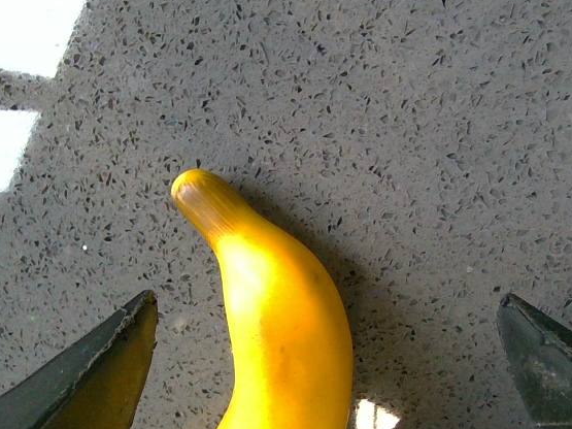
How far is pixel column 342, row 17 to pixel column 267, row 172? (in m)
0.057 meters.
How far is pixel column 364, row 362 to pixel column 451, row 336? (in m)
0.034 meters.
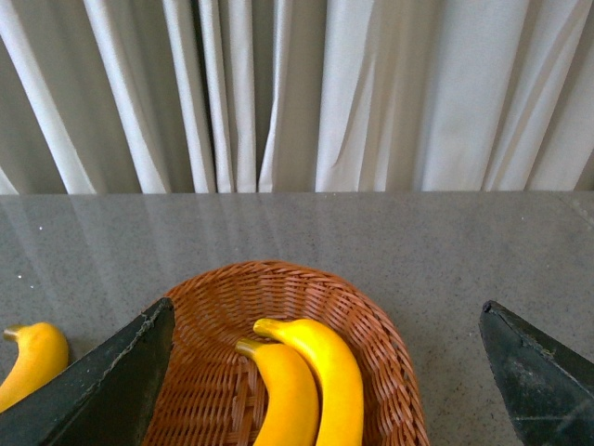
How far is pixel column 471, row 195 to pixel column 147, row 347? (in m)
0.650 meters.
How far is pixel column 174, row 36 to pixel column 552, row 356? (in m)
0.571 meters.
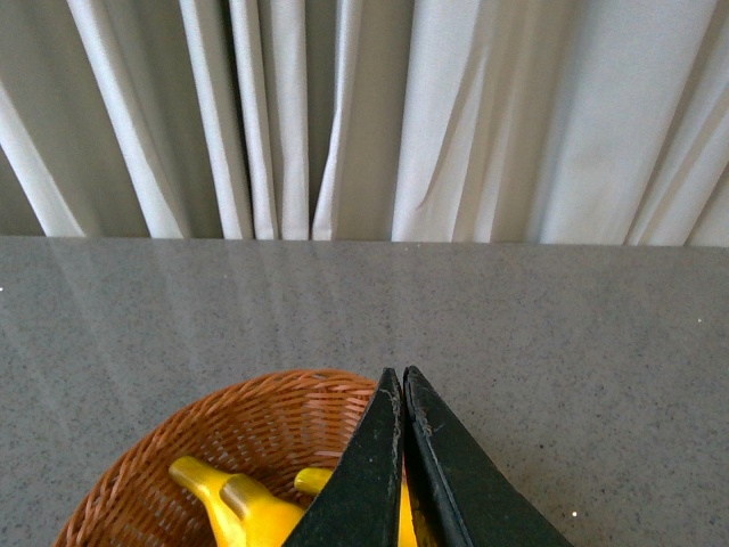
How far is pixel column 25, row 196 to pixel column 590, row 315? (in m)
0.672 meters.
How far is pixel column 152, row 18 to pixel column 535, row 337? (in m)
0.498 meters.
